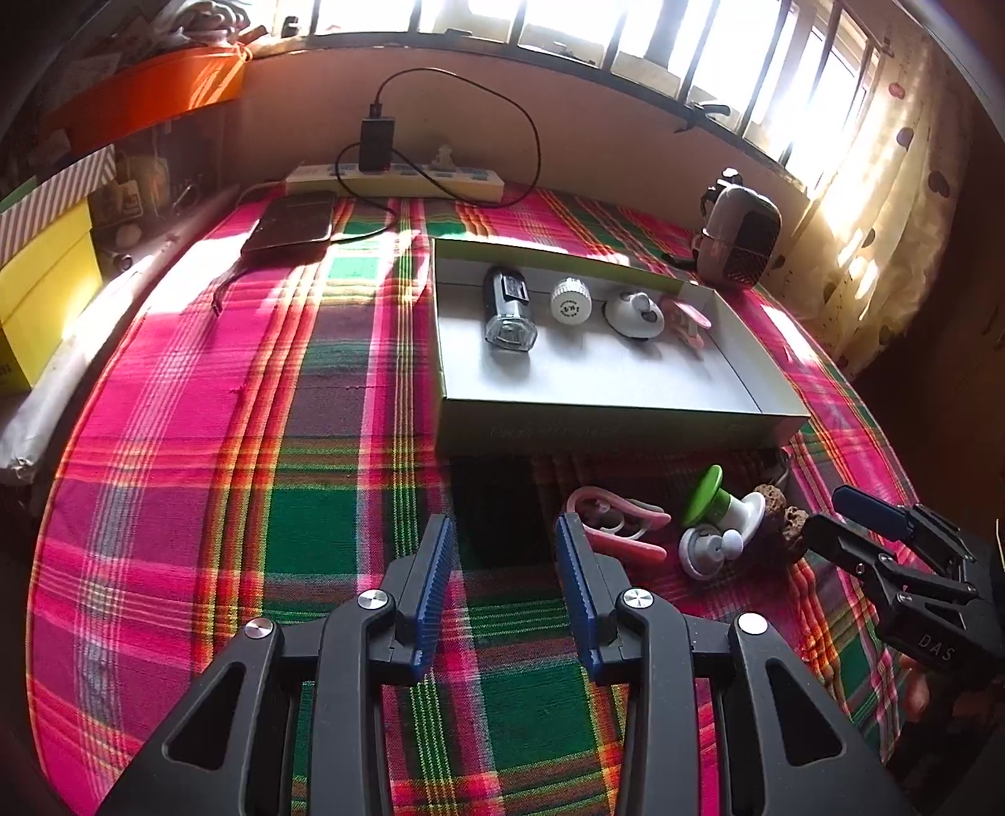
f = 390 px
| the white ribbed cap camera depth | 237mm. |
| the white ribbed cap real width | 27mm. |
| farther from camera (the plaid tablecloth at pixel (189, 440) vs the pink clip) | The pink clip. |
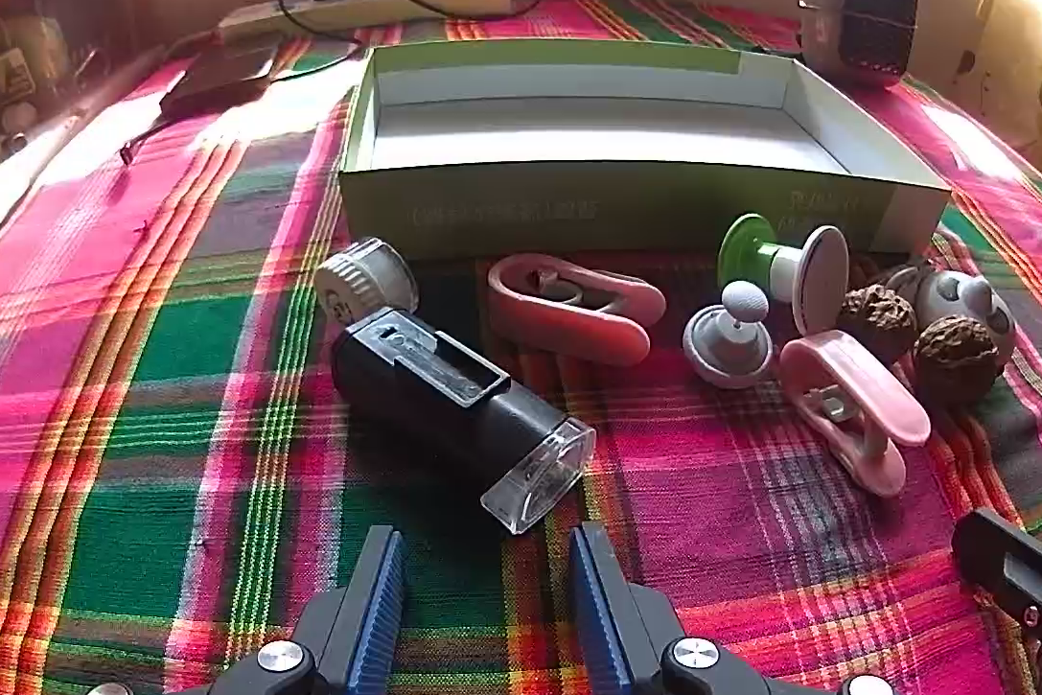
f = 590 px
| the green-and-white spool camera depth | 150mm. |
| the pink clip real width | 27mm. |
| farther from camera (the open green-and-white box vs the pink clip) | The open green-and-white box. |
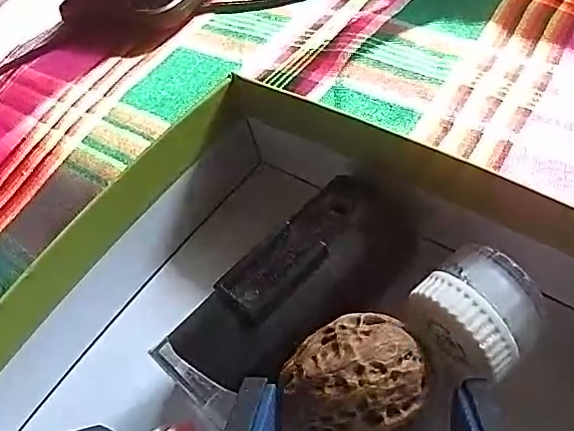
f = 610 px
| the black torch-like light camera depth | 137mm. |
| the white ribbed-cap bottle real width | 27mm. |
